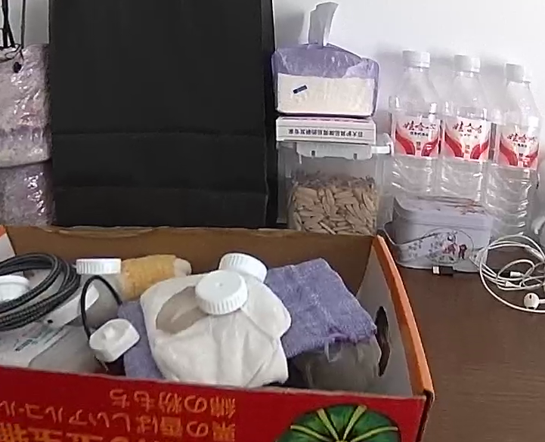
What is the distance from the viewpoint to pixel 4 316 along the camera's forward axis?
311 millimetres

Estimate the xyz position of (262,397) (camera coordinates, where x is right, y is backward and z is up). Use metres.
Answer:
(-0.003, -0.238, -0.077)

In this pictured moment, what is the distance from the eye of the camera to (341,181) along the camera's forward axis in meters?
0.600

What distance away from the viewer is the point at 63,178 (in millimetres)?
643

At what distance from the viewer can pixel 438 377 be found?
38.4cm

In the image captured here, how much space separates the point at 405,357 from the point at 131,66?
455 millimetres

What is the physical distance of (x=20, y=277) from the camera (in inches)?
13.37

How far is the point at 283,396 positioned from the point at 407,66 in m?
0.502

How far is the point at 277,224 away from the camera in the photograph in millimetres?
655

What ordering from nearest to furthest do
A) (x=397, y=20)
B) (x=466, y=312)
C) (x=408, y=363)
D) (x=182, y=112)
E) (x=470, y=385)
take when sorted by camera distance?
(x=408, y=363) < (x=470, y=385) < (x=466, y=312) < (x=182, y=112) < (x=397, y=20)

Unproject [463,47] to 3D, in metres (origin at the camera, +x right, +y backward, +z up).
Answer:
(0.241, -0.650, 0.220)

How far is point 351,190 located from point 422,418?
37.6cm

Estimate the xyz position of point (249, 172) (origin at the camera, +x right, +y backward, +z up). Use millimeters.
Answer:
(-23, -605, 52)

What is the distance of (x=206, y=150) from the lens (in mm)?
608

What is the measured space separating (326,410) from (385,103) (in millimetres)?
496

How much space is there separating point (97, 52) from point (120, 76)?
41 mm

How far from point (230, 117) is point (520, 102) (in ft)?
1.136

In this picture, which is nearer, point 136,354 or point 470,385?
point 136,354

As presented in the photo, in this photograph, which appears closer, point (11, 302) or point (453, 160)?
point (11, 302)

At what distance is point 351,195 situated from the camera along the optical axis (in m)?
0.597

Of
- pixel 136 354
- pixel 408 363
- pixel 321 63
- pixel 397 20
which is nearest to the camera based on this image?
pixel 408 363

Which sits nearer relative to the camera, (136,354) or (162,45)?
(136,354)

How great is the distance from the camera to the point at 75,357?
0.308 meters
